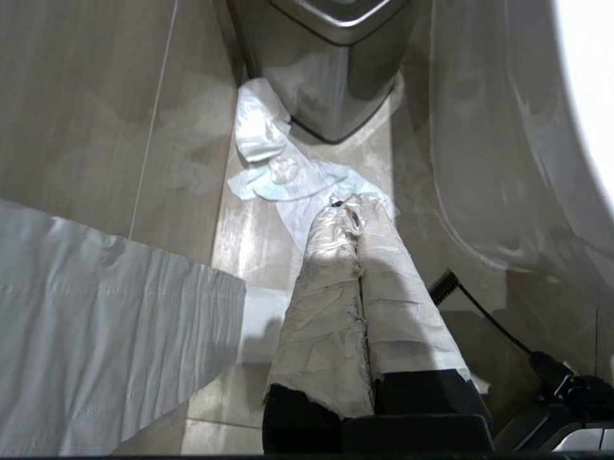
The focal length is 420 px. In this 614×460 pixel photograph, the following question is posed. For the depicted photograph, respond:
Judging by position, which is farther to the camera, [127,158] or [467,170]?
[467,170]

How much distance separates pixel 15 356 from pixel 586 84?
311 mm

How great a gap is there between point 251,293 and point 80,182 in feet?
1.19

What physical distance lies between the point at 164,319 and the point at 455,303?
1.669 feet

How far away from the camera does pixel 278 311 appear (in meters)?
0.62

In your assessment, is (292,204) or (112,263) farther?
(292,204)

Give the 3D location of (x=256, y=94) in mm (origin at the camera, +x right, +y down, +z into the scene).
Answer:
(-78, -210, 648)

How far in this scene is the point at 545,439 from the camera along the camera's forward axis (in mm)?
373

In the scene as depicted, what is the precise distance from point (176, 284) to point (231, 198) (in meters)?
0.41

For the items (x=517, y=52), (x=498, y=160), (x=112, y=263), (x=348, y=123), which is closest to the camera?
(x=112, y=263)

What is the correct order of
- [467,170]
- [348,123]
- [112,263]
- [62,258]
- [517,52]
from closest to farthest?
[62,258], [112,263], [517,52], [467,170], [348,123]

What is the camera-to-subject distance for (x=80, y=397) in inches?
6.19

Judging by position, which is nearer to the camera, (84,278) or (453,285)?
(84,278)

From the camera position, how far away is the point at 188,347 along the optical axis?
29.4cm

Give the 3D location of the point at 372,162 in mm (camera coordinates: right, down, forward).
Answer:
(106, -109, 674)

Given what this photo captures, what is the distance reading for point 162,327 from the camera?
0.782 feet

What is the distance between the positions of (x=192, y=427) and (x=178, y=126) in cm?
43.4

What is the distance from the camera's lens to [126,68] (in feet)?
1.10

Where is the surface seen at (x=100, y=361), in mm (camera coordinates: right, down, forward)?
(-85, 54, 170)

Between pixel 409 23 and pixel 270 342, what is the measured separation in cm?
46.0

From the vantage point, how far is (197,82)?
1.609 ft

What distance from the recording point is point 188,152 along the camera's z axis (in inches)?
19.47

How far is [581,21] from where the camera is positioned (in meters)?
0.25
